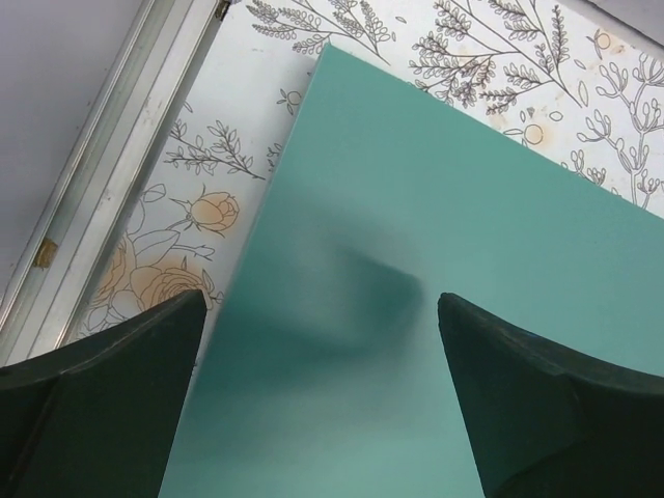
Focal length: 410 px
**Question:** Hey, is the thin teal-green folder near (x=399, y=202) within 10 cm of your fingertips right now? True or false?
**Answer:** true

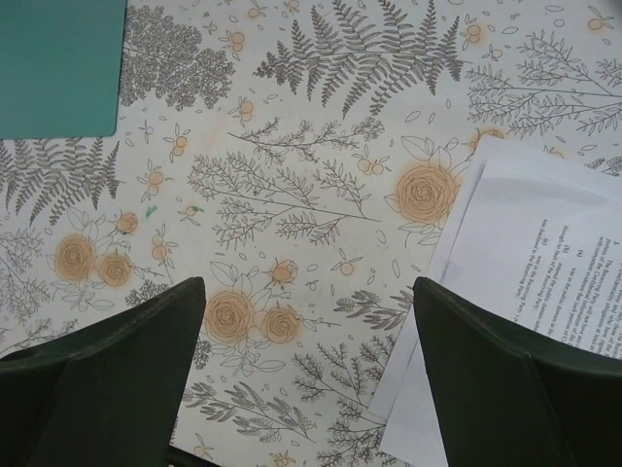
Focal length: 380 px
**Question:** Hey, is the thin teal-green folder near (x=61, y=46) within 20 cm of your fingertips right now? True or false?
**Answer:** false

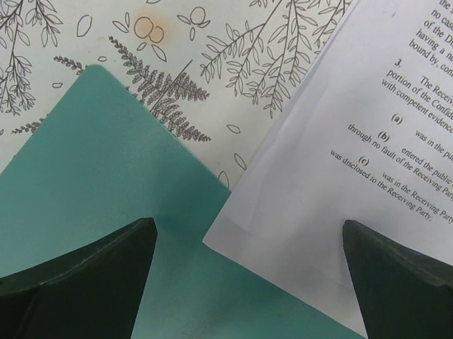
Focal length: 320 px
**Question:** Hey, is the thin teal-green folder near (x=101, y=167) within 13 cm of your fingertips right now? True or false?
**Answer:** true

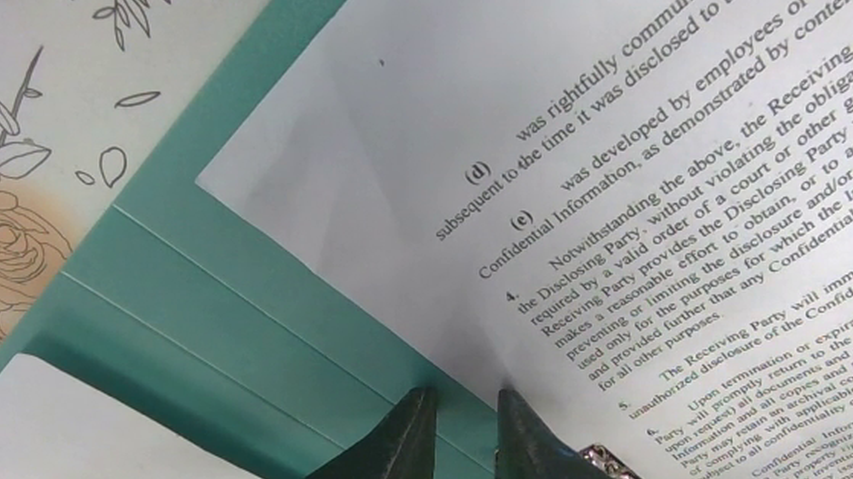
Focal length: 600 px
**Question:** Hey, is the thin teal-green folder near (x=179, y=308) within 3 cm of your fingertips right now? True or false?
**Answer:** false

